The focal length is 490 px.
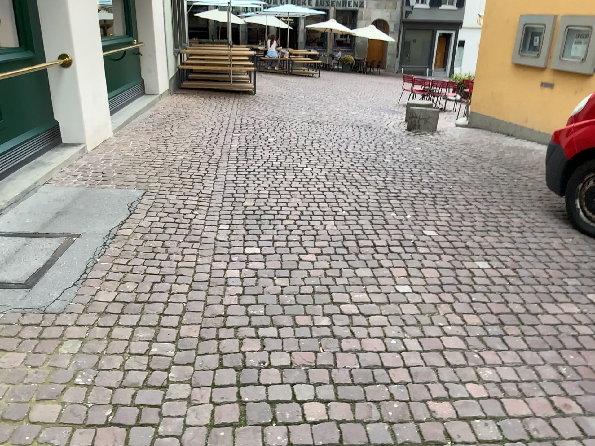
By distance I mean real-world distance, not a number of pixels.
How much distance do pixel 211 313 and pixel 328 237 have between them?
4.39 ft

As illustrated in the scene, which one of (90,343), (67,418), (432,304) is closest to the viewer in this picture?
(67,418)

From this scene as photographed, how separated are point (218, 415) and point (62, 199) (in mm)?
2814

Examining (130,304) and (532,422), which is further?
(130,304)

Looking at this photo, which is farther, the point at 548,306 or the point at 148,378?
the point at 548,306

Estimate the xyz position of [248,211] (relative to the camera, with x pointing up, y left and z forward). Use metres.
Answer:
(0.10, 0.37, 4.19)

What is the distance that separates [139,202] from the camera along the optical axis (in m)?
4.22

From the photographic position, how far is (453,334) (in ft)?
8.59

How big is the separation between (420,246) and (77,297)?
2.36 meters

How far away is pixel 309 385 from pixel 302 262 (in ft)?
4.08

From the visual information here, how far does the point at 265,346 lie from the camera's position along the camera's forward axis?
8.00 feet

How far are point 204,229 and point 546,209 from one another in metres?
3.16

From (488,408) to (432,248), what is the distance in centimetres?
167

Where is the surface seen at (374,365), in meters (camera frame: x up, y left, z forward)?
(-0.67, -0.39, 2.34)

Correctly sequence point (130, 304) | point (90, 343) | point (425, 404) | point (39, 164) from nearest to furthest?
point (425, 404) < point (90, 343) < point (130, 304) < point (39, 164)

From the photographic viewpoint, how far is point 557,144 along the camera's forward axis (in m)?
4.22

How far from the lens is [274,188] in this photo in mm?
4750

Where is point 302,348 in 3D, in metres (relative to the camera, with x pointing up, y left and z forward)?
(-0.62, -0.05, 2.43)

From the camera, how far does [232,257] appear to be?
337 cm

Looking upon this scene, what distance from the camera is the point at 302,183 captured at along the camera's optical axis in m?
4.93

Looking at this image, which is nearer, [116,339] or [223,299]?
[116,339]

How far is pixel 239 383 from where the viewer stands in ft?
7.15

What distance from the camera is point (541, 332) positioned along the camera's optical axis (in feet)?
8.90
